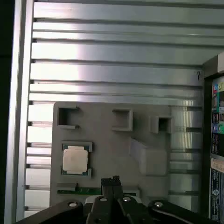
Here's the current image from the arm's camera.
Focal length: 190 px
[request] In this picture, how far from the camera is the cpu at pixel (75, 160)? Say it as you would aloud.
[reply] Thirty-two centimetres
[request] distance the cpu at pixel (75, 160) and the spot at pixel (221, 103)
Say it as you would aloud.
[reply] Twenty-six centimetres
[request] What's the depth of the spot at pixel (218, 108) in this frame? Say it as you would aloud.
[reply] Thirty-three centimetres
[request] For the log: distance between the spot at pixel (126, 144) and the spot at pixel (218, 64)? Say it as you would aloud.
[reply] Twenty centimetres
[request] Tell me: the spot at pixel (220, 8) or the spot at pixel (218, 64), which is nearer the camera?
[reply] The spot at pixel (218, 64)
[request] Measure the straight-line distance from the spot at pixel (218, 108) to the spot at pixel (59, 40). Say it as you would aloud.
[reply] Thirty-one centimetres
